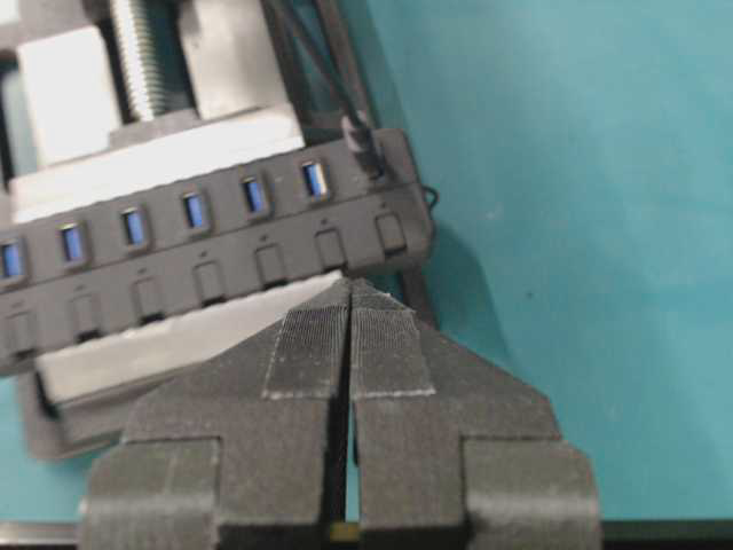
distance from camera to the spot at (630, 107):
31 cm.
distance from camera to the spot at (289, 233):
25 cm.
distance from camera to the spot at (30, 260):
25 cm.
distance from camera to the spot at (639, 233):
30 cm.
distance from camera to the spot at (542, 130):
31 cm.
distance from camera to the spot at (81, 415):
24 cm.
